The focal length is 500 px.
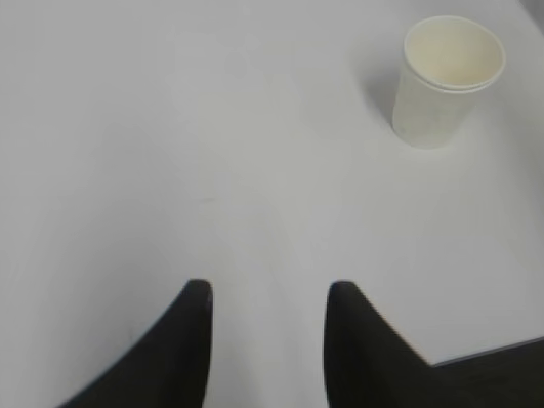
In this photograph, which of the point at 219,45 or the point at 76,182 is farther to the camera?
the point at 219,45

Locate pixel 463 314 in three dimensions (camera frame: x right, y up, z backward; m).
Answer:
(0.125, -0.071, -0.338)

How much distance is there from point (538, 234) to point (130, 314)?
11.34 inches

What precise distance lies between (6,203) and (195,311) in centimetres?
32.8

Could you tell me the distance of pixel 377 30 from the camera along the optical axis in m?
0.474

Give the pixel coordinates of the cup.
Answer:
(445, 79)

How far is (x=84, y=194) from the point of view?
0.379m

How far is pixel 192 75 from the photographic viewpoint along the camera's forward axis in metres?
0.442

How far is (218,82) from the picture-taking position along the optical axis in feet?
1.438

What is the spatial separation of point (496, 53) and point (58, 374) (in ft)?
1.164

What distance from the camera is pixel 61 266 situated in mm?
350

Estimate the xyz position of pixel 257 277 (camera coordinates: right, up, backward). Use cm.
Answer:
(-1.0, -5.0, -34.9)

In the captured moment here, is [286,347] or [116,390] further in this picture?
[286,347]

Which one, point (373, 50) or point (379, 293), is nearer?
point (379, 293)

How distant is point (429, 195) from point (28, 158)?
1.023ft

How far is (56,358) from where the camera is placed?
1.050 feet

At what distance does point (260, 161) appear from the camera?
39.7 cm

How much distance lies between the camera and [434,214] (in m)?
0.374
